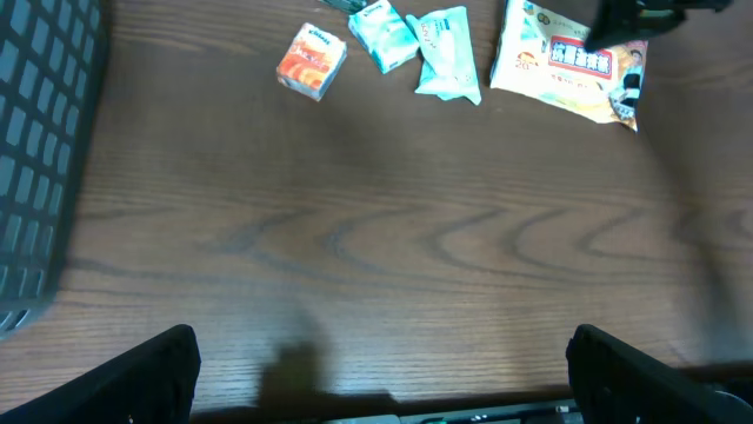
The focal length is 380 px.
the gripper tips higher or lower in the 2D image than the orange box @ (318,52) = lower
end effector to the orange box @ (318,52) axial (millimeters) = 381
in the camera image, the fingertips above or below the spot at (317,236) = below
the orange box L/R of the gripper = left
